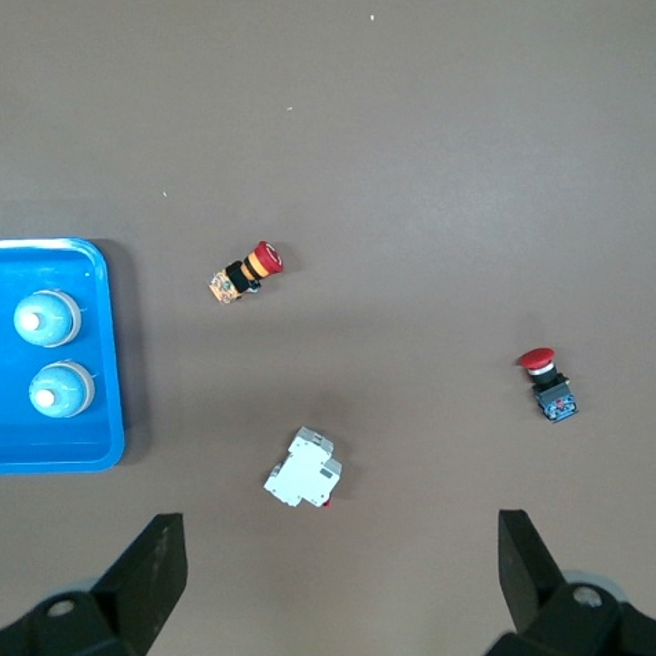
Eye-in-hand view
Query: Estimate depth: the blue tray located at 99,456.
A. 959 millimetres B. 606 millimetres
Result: B. 606 millimetres
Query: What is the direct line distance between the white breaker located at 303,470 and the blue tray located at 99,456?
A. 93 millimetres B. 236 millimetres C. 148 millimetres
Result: B. 236 millimetres
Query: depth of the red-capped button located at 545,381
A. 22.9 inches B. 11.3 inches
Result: A. 22.9 inches
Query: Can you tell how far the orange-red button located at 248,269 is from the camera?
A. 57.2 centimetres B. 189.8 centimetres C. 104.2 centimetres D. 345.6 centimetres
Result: A. 57.2 centimetres
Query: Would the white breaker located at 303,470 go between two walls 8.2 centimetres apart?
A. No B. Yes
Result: B. Yes
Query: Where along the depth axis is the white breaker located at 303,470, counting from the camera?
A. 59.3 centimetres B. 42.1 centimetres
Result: A. 59.3 centimetres
